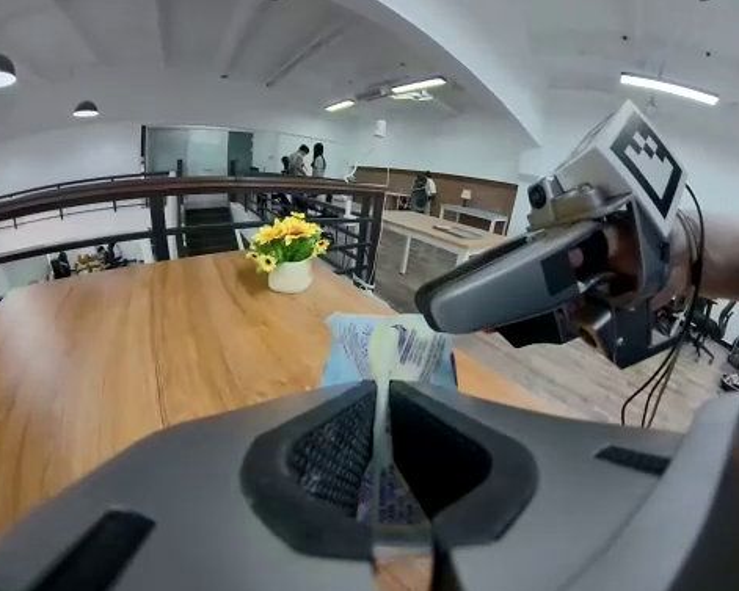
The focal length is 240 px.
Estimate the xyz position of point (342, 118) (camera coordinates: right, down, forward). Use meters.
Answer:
(-0.741, -4.556, 5.108)

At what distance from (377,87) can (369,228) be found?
4427 millimetres

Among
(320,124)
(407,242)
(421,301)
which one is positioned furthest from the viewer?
(320,124)

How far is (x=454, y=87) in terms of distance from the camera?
10.410ft

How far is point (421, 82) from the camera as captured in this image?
119.90 inches

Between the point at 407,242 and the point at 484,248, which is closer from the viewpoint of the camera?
the point at 484,248

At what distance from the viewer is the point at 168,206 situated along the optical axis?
3431 millimetres

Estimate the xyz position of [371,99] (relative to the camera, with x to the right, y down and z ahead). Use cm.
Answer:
(-0.8, -416.4, 404.9)

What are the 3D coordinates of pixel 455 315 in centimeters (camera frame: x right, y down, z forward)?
(4.7, 1.2, 12.6)

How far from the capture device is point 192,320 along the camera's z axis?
0.410 metres

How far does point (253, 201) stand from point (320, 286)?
183.68 inches

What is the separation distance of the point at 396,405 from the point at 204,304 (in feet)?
1.691

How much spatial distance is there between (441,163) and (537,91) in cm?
241.7

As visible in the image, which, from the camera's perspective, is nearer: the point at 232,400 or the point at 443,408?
the point at 443,408

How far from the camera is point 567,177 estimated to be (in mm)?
116

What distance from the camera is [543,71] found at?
6.942 ft

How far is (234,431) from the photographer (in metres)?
0.059

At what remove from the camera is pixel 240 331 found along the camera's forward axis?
0.411m

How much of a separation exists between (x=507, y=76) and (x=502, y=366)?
300.1cm

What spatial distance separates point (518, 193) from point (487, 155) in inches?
39.24

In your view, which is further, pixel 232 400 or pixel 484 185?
pixel 484 185

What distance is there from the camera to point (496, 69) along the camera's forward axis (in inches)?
62.40

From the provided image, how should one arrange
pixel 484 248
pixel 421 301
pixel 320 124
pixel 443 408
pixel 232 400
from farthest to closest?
pixel 320 124 > pixel 484 248 > pixel 232 400 > pixel 421 301 > pixel 443 408
